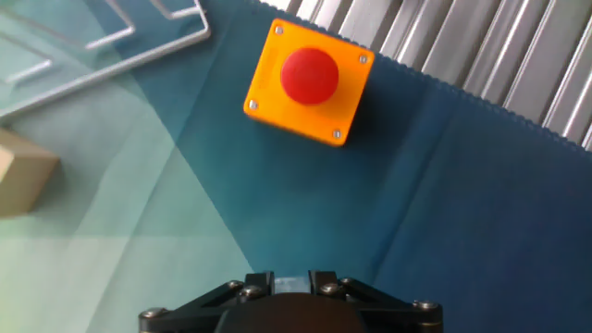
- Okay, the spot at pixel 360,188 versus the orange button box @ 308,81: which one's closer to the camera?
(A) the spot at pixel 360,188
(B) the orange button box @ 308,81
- (B) the orange button box @ 308,81
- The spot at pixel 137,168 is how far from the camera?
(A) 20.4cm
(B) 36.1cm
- (B) 36.1cm
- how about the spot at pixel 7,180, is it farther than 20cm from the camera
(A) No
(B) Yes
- (B) Yes
